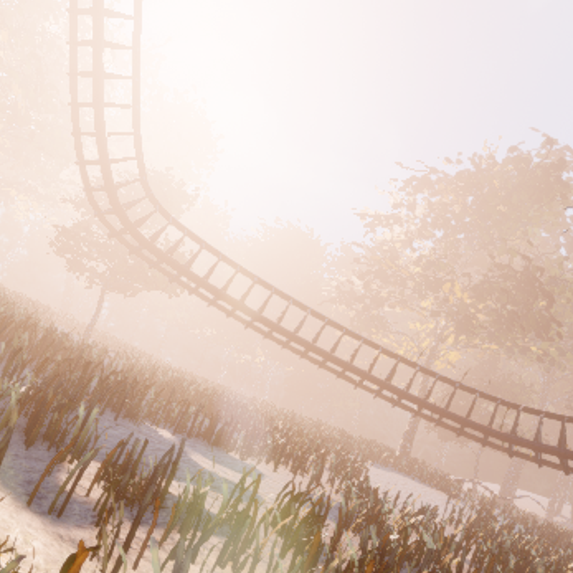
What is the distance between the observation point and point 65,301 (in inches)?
2240

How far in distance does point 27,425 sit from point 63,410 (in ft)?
2.53

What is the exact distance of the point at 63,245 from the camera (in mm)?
30482

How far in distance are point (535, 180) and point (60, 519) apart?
42.1 meters

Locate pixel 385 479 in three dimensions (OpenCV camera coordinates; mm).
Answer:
(5522, 11100, 29437)

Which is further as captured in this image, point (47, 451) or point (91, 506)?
point (47, 451)

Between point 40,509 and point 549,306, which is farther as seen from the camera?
point 549,306

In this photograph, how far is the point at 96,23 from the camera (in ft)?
55.8

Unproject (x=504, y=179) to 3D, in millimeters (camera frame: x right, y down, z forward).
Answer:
(15642, -7452, 41322)

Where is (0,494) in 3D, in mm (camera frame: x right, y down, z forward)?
(-3610, 2630, 6107)

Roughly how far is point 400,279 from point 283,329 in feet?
62.8

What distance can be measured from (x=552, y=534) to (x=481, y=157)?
86.8 ft

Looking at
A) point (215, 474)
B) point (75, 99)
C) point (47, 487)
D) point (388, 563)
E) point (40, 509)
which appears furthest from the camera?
point (75, 99)

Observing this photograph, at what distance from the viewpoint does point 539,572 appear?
12.9 m

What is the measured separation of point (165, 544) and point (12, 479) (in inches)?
90.6

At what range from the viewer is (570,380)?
64909 mm

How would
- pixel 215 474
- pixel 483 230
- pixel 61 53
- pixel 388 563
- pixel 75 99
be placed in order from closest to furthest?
pixel 388 563 → pixel 215 474 → pixel 75 99 → pixel 61 53 → pixel 483 230

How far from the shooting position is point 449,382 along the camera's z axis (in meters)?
23.0

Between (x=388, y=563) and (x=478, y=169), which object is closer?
(x=388, y=563)

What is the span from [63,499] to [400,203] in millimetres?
40784

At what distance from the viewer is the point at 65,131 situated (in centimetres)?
3838

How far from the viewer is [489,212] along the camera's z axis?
1601 inches

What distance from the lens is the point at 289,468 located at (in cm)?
1910
